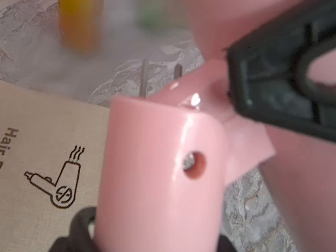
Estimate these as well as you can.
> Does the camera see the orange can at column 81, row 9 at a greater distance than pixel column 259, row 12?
yes
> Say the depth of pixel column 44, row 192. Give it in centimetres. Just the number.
35.3
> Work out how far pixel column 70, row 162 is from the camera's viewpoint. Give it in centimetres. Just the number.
37.6
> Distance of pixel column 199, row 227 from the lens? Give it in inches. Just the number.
3.0
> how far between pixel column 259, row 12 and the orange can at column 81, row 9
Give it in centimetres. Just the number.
37.9
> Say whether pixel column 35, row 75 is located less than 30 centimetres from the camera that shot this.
no
